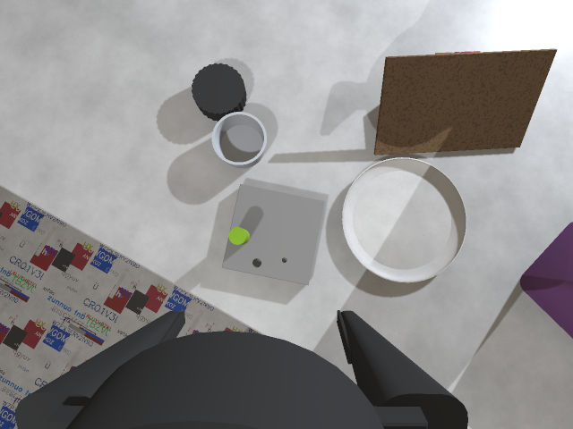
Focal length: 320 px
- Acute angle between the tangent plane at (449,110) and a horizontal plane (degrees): 38 degrees
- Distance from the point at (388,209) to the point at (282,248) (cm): 13 centimeters
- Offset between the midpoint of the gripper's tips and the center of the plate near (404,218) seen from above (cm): 16 centimeters
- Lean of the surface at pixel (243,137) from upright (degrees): 90 degrees
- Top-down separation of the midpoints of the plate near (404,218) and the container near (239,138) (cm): 20 centimeters
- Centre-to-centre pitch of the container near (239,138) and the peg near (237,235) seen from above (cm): 10 centimeters
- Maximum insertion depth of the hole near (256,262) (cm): 1 centimeter
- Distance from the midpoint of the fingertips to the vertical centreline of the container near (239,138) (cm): 15 centimeters
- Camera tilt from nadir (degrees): 6 degrees
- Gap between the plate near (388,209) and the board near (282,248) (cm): 2 centimeters
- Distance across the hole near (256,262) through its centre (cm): 1 centimeter
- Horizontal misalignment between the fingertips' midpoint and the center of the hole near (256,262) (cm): 2 centimeters
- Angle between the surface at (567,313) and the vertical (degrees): 0 degrees
